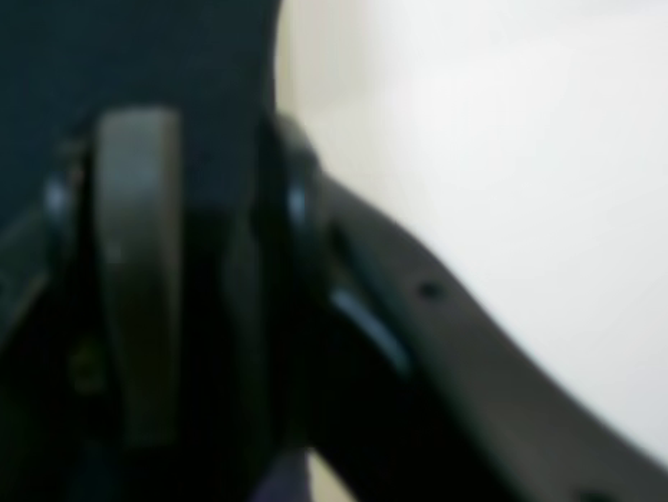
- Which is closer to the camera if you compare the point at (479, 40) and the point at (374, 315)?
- It looks like the point at (374, 315) is nearer.
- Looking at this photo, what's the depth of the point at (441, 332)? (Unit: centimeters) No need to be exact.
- It's roughly 8cm from the lens.
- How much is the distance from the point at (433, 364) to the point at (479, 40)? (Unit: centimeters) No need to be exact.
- Estimated: 16cm.
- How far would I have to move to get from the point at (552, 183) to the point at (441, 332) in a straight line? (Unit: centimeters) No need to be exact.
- The distance is about 14cm.
